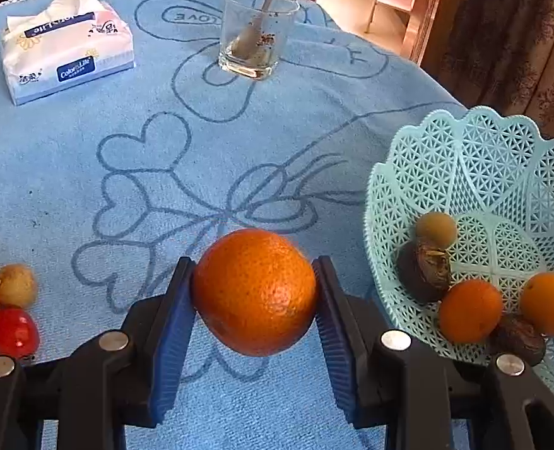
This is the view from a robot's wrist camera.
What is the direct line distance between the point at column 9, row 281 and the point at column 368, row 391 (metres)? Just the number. 0.185
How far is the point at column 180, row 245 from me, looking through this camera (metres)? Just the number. 0.227
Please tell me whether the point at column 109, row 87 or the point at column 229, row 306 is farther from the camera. point at column 109, row 87
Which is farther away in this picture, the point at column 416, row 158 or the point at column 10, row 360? point at column 416, row 158
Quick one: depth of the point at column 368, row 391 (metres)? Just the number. 0.072
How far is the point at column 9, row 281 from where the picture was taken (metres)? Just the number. 0.169
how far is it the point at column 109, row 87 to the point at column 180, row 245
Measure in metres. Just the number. 0.183
